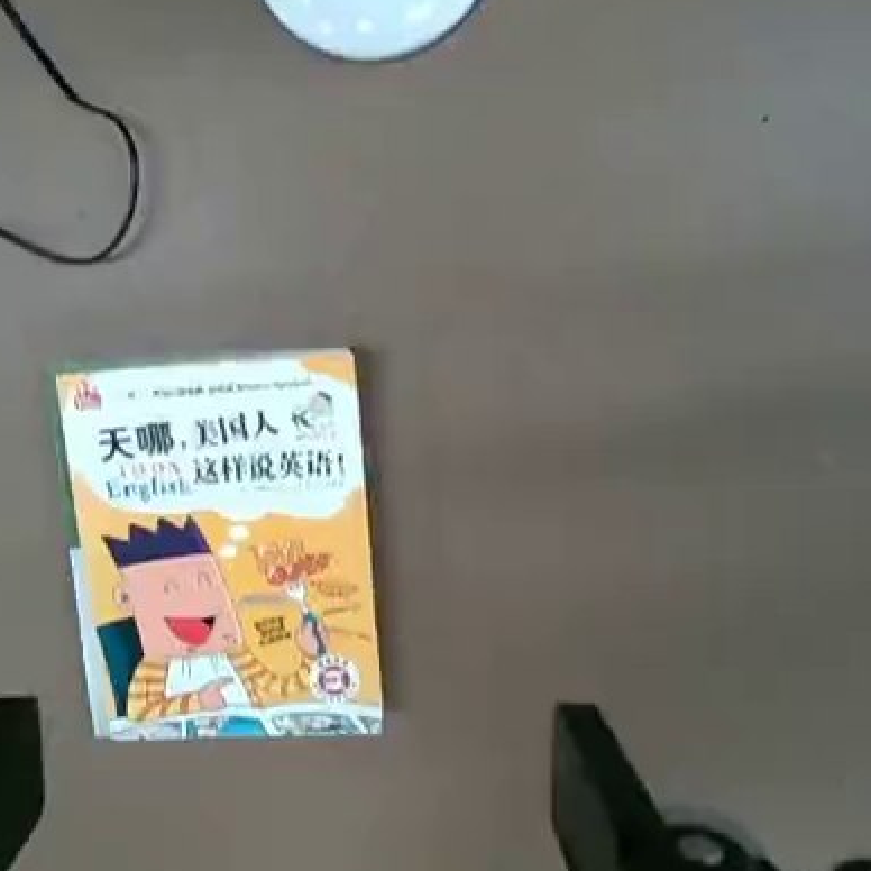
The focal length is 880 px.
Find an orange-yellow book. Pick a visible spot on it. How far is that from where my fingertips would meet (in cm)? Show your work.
Where the fingertips would meet: pixel (301, 715), depth ≈ 15.6 cm
Orange-yellow book: pixel (221, 564), depth ≈ 53.2 cm
Forward = object depth - fingertip depth = 53.2 - 15.6 = 37.6 cm
Right of the fingertips ≈ -6.9 cm
Down from the fingertips ≈ 3.0 cm
Total distance = sqrt(forward^2 + right^2 + down^2) = sqrt(37.6^2 + (-6.9)^2 + 3.0^2) = 38.3 cm
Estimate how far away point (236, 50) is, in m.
0.503
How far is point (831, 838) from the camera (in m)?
0.563
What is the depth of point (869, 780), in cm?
55.4
